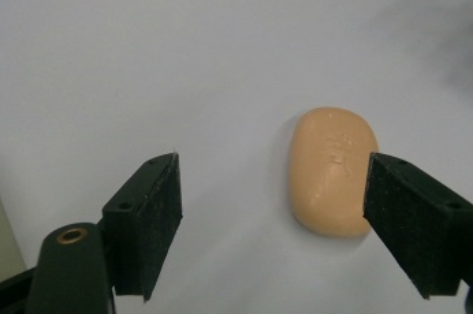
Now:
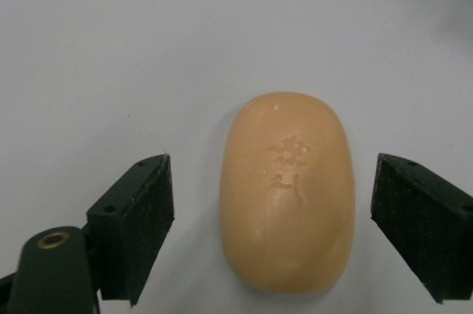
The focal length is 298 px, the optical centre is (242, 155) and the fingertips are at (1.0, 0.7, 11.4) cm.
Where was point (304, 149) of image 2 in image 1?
[349, 142]
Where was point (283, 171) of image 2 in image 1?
[336, 153]
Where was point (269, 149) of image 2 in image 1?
[326, 140]
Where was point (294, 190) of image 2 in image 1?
[344, 166]
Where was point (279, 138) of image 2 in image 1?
[333, 134]
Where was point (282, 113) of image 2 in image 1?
[334, 119]
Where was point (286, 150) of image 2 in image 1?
[338, 142]
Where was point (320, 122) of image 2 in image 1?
[360, 127]
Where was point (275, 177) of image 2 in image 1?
[331, 157]
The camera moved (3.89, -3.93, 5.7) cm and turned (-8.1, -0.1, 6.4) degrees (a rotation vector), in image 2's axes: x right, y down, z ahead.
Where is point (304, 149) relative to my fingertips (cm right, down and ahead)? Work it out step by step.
Same point in image 1: (349, 142)
Lens distortion: small
Corrected for the turn = (349, 142) rotated by (8.1, 0.1, -6.4) degrees = (347, 87)
Parallax in y = 87 - 149 = -62 px
Pixels from centre = 87 - 155 = -68 px
Depth = (focal length × move down - pixels from centre × move ahead) / parallax = (298 × (-3.93) - (-68) × 5.7) / (-62) = (-1171.14 - (-387.6)) / (-62) = -783.54 / (-62) = 12.6 cm
Right of the camera = (x - centre x) × depth / focal length = (304 - 242) × 12.6 / 298 = 2.6 cm
Down from the camera = (y - centre y) × depth / focal length = (149 - 155) × 12.6 / 298 = -0.3 cm
Offset = (right, down, depth) - fingertips = (2.6, -0.3, 12.6) - (1.0, 0.7, 11.4) = (1.6, -1.0, 1.2) cm
Is that point where the fingertips would close? maybe
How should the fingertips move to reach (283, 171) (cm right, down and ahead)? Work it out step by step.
Same point in image 1: (336, 153)
Lens distortion: small
Corrected for the turn = (336, 153) rotated by (8.1, 0.1, -6.4) degrees = (335, 100)
Parallax in y = 100 - 171 = -71 px
Pixels from centre = 100 - 155 = -55 px
Depth = (focal length × move down - pixels from centre × move ahead) / parallax = (298 × (-3.93) - (-55) × 5.7) / (-71) = (-1171.14 - (-313.5)) / (-71) = -857.64 / (-71) = 12.1 cm
Right of the camera = (x - centre x) × depth / focal length = (283 - 242) × 12.1 / 298 = 1.7 cm
Down from the camera = (y - centre y) × depth / focal length = (171 - 155) × 12.1 / 298 = 0.6 cm
Offset = (right, down, depth) - fingertips = (1.7, 0.6, 12.1) - (1.0, 0.7, 11.4) = (0.7, -0.1, 0.7) cm
Is that point where the fingertips would close? maybe
